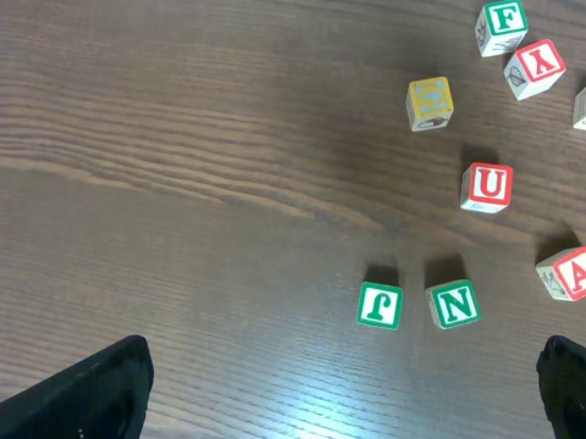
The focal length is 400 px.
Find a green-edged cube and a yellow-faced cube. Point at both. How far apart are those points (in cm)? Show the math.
Green-edged cube: pixel (380, 296), depth ≈ 28.8 cm
Yellow-faced cube: pixel (429, 98), depth ≈ 31.1 cm
Difference in the image plane ≈ 15.7 cm
Depth difference = 31.1 - 28.8 = 2.3 cm
Distance = √(difference in the image plane² + depth difference²) = √(15.7² + 2.3²) = 15.9 cm
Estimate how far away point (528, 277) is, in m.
0.31
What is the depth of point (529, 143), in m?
0.33
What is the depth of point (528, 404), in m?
0.30
